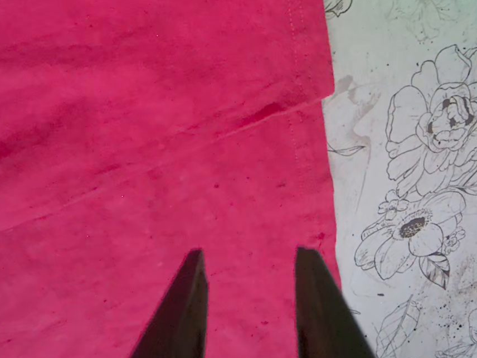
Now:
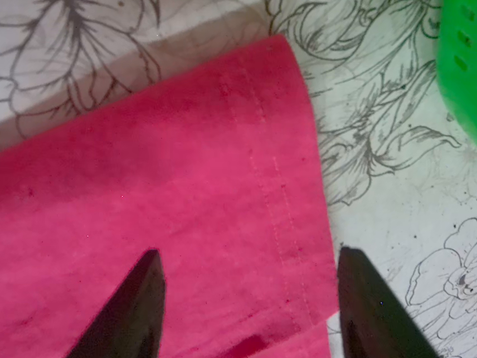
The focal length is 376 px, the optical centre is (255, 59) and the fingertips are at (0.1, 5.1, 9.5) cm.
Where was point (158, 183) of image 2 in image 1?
out of view
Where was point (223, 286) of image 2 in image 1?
[254, 51]
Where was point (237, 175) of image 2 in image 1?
out of view
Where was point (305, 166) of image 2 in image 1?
out of view
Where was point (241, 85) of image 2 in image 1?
out of view
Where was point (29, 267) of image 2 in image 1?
out of view
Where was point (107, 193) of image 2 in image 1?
out of view
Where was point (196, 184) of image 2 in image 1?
out of view
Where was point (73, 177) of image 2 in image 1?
out of view
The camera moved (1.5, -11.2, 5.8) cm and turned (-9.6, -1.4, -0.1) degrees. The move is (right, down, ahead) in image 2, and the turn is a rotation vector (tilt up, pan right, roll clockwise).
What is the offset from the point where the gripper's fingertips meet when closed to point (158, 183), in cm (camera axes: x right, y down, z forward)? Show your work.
In image 1: out of view, so can't triangulate
Depth ≈ 10.5 cm
Right of the camera ≈ -2.7 cm
Down from the camera ≈ 3.2 cm
Offset = (right, down, depth) - fingertips = (-2.7, 3.2, 10.5) - (0.1, 5.1, 9.5) = (-2.8, -1.9, 1.0) cm
Would the fingertips close on that exact spot? no
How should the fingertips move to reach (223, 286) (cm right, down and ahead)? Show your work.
In image 1: (254, 51)
Lens distortion: small
Corrected for the turn = (254, 51) rotated by (9.6, 1.4, 0.1) degrees = (263, -13)
Shift in y = -13 - 286 = -299 px
Pixels from centre = -13 - 59 = -72 px
Depth = (focal length * move down - pixels from centre * move ahead) / shift = (376 * (-11.2) - (-72) * 5.8) / (-299) = (-4211.2 - (-417.6)) / (-299) = -3793.6 / (-299) = 12.7 cm
Right of the camera ≈ -1.1 cm
Down from the camera ≈ 7.1 cm
Offset = (right, down, depth) - fingertips = (-1.1, 7.1, 12.7) - (0.1, 5.1, 9.5) = (-1.2, 2.0, 3.2) cm
Would the fingertips close on that exact spot? no
